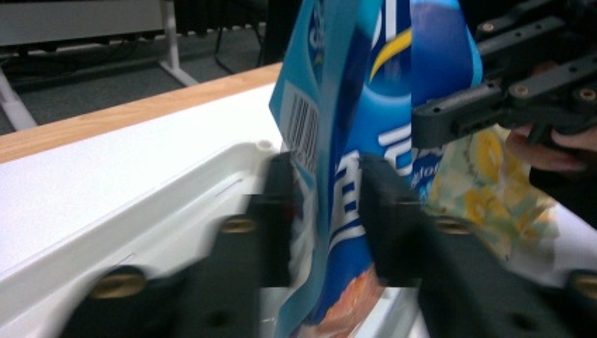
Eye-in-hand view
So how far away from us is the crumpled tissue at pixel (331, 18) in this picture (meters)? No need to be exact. not in view
Where in the image can you see the barcode? (303, 130)
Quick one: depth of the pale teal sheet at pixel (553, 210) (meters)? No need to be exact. can't see any pale teal sheet
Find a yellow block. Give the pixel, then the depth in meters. no yellow block visible
